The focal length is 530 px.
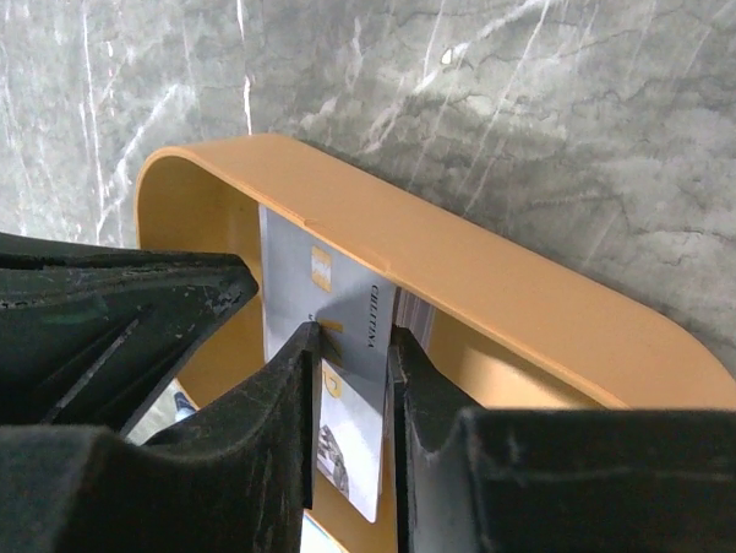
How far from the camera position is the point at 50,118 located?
318 millimetres

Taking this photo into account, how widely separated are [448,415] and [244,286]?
116 millimetres

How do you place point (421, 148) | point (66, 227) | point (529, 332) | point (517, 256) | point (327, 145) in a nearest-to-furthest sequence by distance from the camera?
point (529, 332) → point (517, 256) → point (421, 148) → point (327, 145) → point (66, 227)

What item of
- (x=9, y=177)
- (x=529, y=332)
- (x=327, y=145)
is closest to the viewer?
(x=529, y=332)

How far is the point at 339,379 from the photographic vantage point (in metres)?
0.16

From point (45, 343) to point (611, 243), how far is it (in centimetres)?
15.0

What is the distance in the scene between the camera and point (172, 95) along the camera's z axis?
0.22 metres

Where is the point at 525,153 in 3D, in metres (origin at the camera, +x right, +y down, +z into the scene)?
(0.038, -0.030, 0.127)

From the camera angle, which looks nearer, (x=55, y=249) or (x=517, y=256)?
(x=517, y=256)

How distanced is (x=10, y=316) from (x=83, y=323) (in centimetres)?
1.9

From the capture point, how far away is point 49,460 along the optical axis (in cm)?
3.3

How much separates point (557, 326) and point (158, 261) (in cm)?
12.3

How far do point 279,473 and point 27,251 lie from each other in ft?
0.38

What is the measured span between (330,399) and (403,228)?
64 millimetres

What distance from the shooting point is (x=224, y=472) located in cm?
4.9

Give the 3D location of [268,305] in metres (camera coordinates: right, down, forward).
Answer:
(-0.031, 0.009, 0.169)

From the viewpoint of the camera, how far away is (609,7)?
4.13 inches

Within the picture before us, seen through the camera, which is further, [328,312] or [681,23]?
[328,312]

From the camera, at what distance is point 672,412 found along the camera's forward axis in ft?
0.11

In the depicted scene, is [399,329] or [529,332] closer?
[529,332]

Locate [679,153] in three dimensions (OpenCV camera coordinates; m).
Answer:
(0.063, -0.025, 0.105)

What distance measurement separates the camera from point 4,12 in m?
0.31

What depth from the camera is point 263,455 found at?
0.07 meters
